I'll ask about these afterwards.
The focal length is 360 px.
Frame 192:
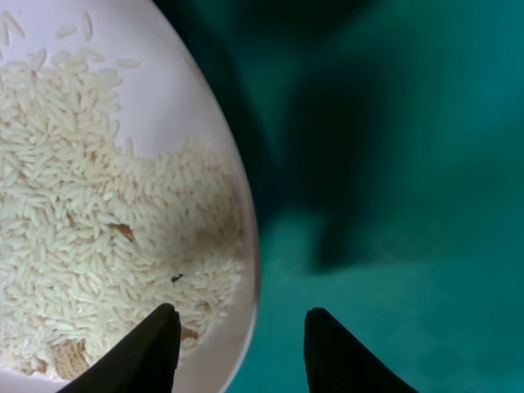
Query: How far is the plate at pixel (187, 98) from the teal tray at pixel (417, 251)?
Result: around 7.7 cm
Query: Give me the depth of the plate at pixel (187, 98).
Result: around 9.3 cm
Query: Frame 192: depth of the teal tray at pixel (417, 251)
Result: around 10.4 cm
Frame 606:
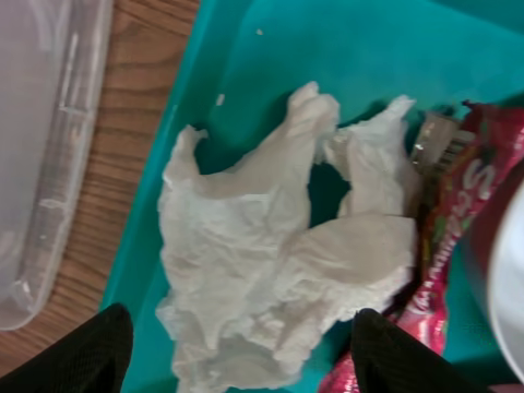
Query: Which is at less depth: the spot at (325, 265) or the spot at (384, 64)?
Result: the spot at (325, 265)
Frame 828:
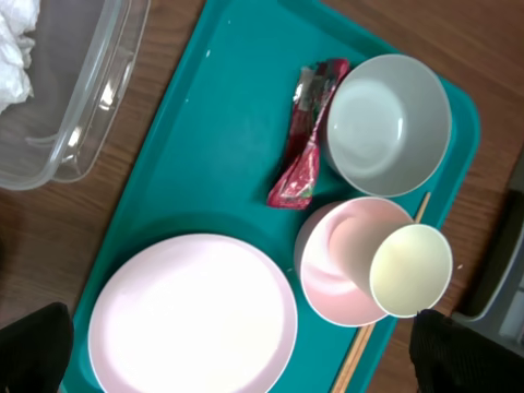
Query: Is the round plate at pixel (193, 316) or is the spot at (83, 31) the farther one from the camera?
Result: the round plate at pixel (193, 316)
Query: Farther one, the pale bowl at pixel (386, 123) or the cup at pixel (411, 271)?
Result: the pale bowl
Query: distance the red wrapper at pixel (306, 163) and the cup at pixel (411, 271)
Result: around 12.1 cm
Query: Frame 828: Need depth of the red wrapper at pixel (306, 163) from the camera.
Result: around 30.9 cm
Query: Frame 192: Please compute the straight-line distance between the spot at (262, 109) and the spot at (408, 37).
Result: around 3.8 cm
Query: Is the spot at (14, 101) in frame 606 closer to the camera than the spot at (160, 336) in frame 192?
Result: no
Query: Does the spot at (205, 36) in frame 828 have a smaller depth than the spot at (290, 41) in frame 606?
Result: no
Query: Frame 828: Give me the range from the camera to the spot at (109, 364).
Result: around 30.5 cm
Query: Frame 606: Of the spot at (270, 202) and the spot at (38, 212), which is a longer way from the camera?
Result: the spot at (38, 212)
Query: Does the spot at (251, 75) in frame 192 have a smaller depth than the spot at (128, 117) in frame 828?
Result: yes
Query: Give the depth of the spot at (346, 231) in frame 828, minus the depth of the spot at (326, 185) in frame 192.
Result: 21.4 cm
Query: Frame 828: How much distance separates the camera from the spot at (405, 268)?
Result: around 28.3 cm
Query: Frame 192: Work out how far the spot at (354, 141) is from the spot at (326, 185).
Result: around 1.4 cm
